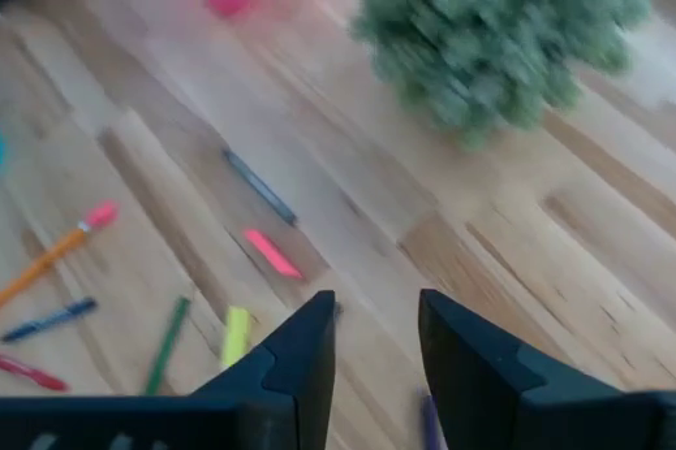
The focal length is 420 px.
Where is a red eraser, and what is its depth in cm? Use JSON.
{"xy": [257, 238], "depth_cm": 29.9}
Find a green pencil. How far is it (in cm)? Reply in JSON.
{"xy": [155, 377], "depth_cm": 30.7}
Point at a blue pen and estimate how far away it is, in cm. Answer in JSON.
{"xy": [80, 307], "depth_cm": 33.0}
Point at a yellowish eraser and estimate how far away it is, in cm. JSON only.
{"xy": [236, 336], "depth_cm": 28.9}
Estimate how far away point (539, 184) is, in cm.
29.0
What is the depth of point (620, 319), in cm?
26.3
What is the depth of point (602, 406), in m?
0.044
